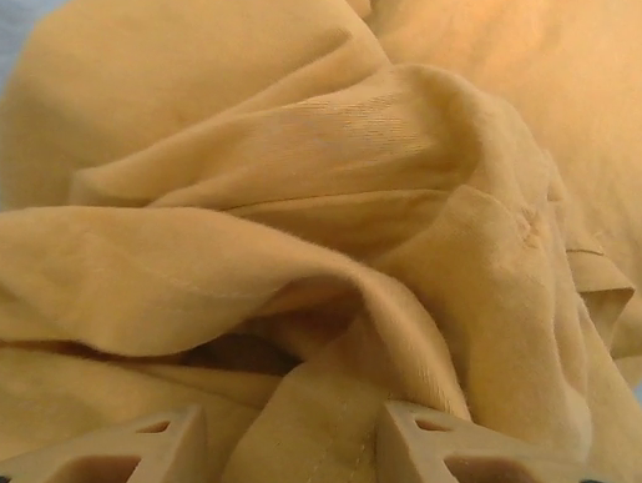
Q: Does point (x=269, y=263) lie beyond 0.067m of the camera? Yes or no?
A: yes
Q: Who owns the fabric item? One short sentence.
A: I can't tell from the photo who owns it.
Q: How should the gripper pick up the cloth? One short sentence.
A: Pinch a raised fold gently and lift slowly so the cloth doesn't snag.
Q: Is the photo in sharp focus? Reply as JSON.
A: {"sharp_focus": false}
Q: Give the depth of the shirt near (x=268, y=139) relative to the camera. [metres]
A: About 0.109m from the camera.
Q: Guess how far point (x=571, y=343) is from the lens. [metres]
A: About 0.113m from the camera.
Q: How distant is the shirt near (x=268, y=139) from point (x=571, y=343)? [metres]
A: They're about 0.082m apart.
